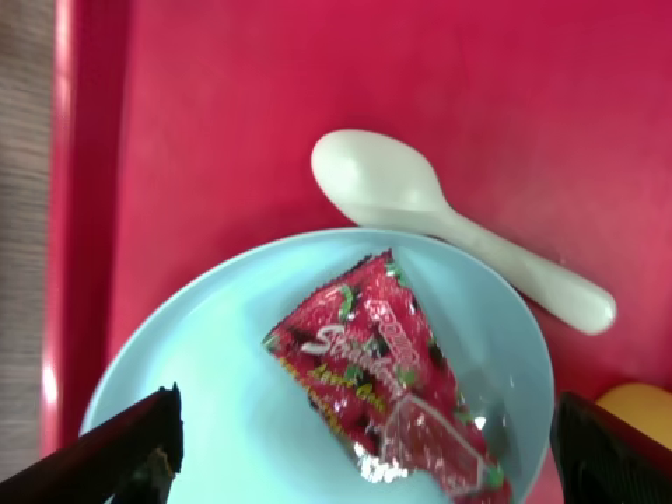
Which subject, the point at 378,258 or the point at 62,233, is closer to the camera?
the point at 62,233

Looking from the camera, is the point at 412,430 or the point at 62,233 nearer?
the point at 62,233

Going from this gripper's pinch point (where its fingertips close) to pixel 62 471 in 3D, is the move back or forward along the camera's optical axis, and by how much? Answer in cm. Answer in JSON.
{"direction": "back", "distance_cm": 3.0}

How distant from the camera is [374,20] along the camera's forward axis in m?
0.156

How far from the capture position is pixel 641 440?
0.067 metres

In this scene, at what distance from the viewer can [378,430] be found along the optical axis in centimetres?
18.4

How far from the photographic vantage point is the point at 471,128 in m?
0.173

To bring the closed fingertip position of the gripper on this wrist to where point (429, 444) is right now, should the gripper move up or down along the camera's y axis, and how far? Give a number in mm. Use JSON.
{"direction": "down", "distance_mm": 49}

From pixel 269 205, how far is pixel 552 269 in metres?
0.123

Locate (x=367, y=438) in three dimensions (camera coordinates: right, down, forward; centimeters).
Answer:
(1.3, 7.6, 18.4)

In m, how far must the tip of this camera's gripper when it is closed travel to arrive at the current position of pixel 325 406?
0.087

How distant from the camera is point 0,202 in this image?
0.151 m

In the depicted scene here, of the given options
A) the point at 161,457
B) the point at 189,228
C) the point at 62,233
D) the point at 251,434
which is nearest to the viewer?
the point at 161,457

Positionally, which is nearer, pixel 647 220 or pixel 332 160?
pixel 332 160

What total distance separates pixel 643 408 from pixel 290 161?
194mm

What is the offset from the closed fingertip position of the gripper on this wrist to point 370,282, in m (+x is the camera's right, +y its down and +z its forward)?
(0.007, -0.023, 0.074)

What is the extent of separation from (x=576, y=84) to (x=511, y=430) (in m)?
0.153

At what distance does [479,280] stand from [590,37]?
0.107 m

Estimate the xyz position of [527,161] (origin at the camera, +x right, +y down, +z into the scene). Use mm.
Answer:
(79, -37, 182)

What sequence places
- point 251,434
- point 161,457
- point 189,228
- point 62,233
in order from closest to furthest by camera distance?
point 161,457, point 62,233, point 189,228, point 251,434

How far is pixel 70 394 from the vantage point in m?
0.159

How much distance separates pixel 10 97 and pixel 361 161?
110 mm

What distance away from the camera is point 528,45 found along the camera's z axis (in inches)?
6.65

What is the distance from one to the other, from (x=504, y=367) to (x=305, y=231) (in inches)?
4.19

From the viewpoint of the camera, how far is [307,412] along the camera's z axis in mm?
189

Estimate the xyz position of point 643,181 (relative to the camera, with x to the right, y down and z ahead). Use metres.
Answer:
(0.141, -0.032, 0.196)

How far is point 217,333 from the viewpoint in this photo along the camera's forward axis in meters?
0.168
